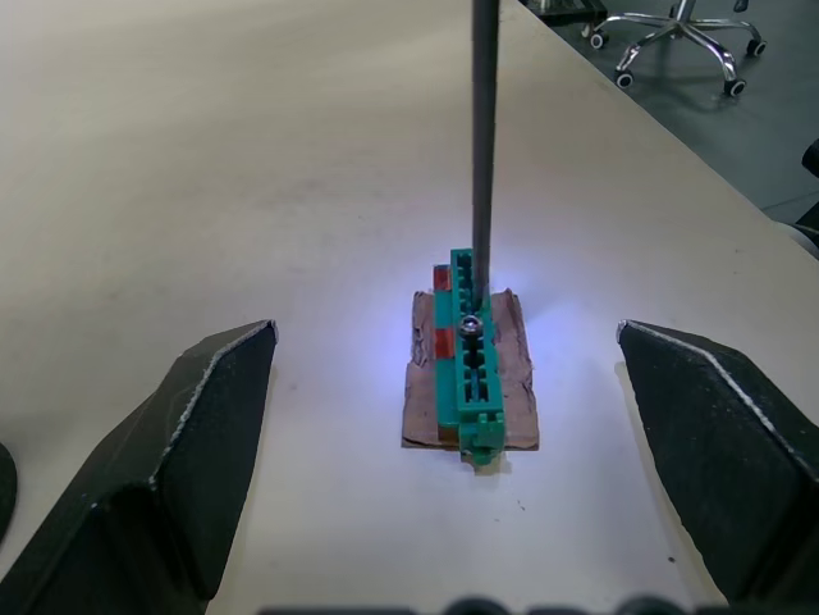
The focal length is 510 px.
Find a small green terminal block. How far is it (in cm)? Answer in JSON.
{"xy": [467, 381], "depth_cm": 9.7}
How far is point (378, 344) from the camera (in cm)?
12.1
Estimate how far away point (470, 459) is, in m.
0.10
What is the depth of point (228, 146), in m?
0.19
